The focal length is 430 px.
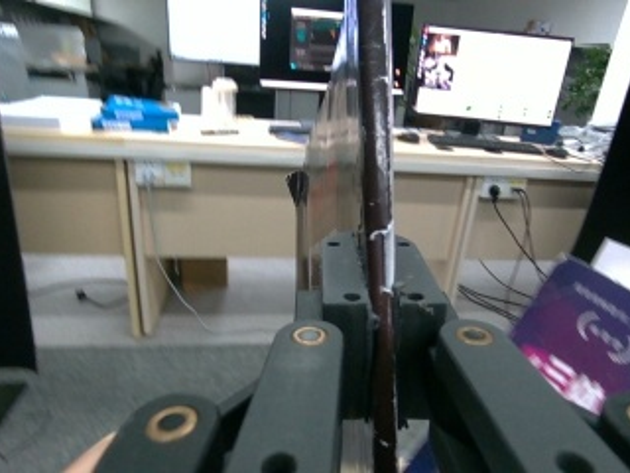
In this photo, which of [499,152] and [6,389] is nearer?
[6,389]

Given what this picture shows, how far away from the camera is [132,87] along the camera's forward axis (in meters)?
4.516

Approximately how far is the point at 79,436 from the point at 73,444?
0.083 ft

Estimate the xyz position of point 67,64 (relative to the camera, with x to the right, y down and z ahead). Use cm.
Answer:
(-249.8, -174.6, 435.9)

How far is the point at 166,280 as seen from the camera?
176.8cm

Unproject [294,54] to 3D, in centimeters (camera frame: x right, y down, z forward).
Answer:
(-7.9, -70.7, 165.3)

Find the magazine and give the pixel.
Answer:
(375,196)

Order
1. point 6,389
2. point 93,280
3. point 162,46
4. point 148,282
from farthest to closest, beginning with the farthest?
point 162,46 → point 93,280 → point 148,282 → point 6,389

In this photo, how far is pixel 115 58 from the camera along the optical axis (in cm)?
442.9

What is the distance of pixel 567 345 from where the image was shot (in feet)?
0.747

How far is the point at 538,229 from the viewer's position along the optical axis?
1613mm

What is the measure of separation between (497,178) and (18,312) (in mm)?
1513

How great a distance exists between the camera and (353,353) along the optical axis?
3.11 inches

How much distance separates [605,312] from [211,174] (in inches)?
51.13

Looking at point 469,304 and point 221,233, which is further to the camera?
point 469,304

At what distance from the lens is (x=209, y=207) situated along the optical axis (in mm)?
1448

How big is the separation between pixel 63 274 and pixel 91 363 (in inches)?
28.20

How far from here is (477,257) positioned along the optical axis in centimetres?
165.6
